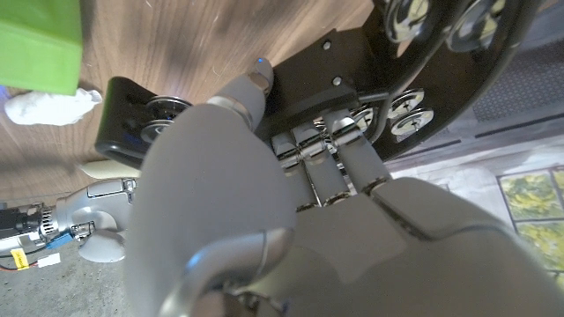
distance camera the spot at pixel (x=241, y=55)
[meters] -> 0.233
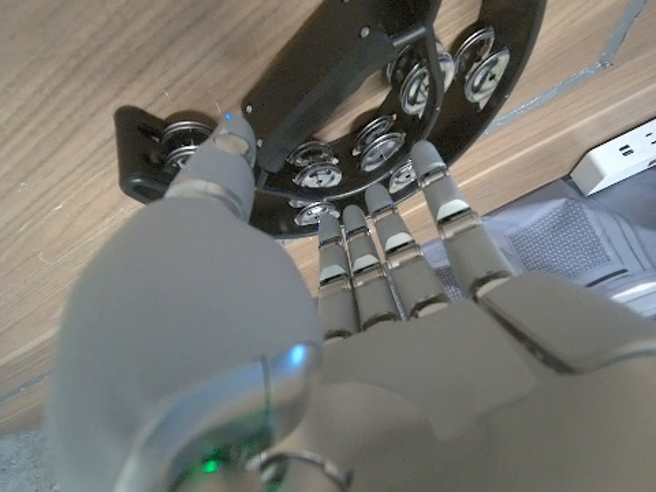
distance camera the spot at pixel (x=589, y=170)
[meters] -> 0.456
